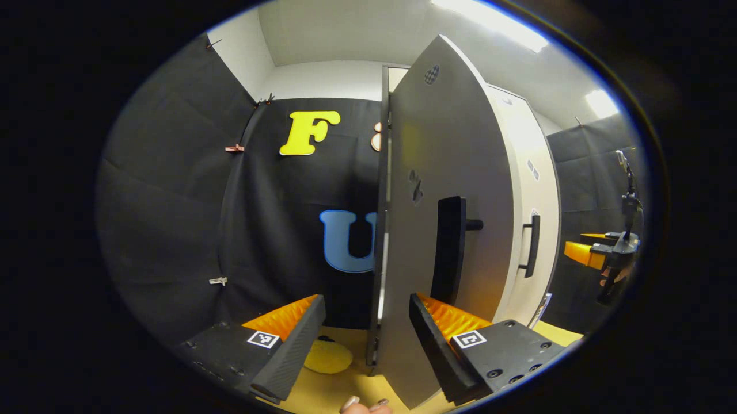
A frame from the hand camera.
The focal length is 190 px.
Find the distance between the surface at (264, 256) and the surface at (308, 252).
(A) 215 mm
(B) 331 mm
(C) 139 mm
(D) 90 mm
A
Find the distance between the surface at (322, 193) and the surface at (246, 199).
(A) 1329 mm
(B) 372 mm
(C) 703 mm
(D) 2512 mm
B
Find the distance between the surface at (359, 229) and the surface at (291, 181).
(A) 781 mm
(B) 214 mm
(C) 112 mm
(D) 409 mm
D
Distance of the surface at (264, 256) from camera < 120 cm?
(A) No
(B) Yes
B
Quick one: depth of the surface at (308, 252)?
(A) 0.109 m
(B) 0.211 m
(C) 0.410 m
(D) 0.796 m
D
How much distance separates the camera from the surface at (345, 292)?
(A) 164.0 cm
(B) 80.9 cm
B
